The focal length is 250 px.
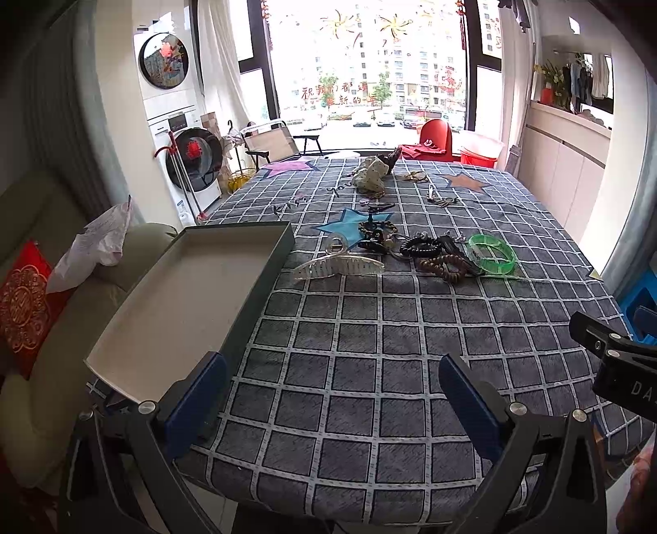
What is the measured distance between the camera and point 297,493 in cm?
13.7

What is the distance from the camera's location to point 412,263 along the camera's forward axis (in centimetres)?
31.8

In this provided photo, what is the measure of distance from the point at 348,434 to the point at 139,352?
0.259m

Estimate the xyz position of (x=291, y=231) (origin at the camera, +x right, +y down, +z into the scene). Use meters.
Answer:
(-0.056, -0.071, 0.356)

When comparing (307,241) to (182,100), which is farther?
(182,100)

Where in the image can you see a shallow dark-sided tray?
(263,267)

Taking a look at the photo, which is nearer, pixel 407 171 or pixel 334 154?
pixel 407 171

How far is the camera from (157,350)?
9.44 inches

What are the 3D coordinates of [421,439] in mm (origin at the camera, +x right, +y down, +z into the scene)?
(70, 123, 161)

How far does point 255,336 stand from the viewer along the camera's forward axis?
254 millimetres

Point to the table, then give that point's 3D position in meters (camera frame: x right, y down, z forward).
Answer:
[369, 328], at (0.039, 0.047, 0.249)

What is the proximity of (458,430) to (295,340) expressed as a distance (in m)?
0.175

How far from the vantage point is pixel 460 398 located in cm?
8.1

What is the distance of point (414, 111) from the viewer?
1.765m

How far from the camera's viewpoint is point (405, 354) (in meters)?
0.223

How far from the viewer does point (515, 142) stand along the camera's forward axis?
1.466 meters

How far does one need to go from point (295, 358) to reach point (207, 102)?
243.5 centimetres

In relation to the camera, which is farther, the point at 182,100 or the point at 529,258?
the point at 182,100

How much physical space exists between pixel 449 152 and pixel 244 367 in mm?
1929
